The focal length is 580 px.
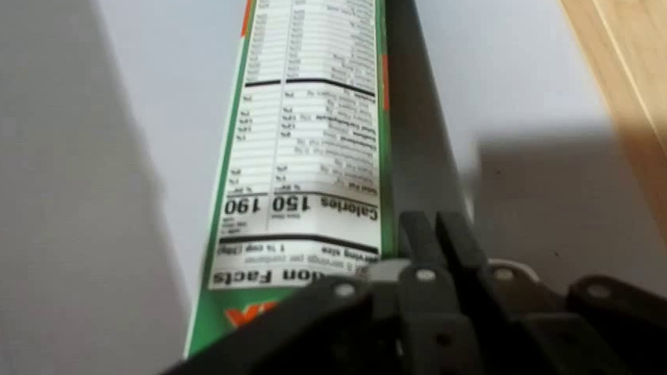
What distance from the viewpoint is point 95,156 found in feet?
1.441

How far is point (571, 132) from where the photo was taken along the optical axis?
0.249 metres

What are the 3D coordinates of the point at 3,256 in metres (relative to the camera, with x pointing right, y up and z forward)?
(-0.235, -0.049, 0.406)

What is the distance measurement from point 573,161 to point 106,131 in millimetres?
343

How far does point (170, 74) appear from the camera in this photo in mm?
469

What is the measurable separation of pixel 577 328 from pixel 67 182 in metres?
0.409

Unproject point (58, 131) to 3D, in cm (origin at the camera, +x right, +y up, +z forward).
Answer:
(-21.1, 4.3, 43.8)

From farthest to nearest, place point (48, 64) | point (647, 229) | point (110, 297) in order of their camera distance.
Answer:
1. point (48, 64)
2. point (110, 297)
3. point (647, 229)

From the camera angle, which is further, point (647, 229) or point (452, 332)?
point (647, 229)

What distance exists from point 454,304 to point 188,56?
408 mm

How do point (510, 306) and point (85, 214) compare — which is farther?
point (85, 214)

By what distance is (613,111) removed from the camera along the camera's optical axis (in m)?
0.232

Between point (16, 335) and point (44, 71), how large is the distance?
0.655ft

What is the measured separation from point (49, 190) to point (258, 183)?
1.051 ft

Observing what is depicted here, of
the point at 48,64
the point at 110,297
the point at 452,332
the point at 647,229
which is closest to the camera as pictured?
the point at 452,332

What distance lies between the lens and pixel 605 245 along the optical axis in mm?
249

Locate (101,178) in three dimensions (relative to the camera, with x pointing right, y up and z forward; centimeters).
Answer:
(-17.7, 0.7, 43.6)

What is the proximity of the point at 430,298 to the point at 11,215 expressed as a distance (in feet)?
1.279

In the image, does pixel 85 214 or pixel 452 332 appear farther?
pixel 85 214

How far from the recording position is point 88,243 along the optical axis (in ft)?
1.386

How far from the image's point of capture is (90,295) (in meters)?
0.414

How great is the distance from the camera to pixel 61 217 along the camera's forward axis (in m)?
0.422

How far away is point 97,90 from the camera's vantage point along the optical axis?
45.2 cm
